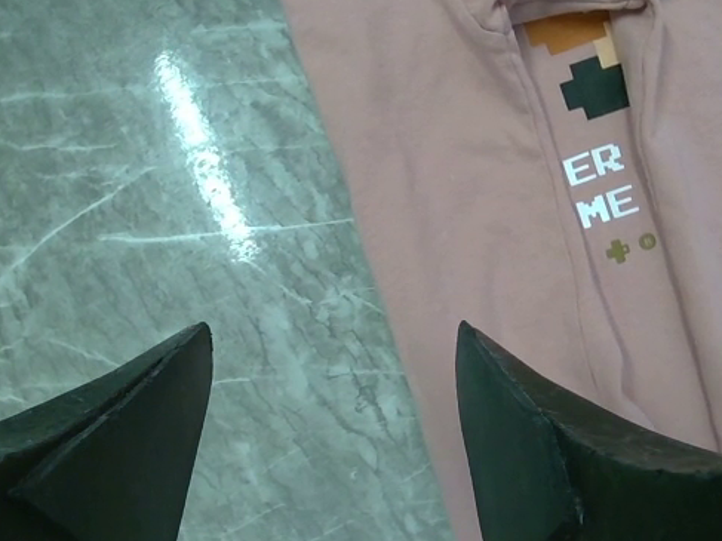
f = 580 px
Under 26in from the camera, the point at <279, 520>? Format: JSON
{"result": true}
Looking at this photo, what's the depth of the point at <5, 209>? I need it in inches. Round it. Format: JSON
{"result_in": 12}
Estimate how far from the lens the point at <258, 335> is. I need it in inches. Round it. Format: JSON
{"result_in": 12}
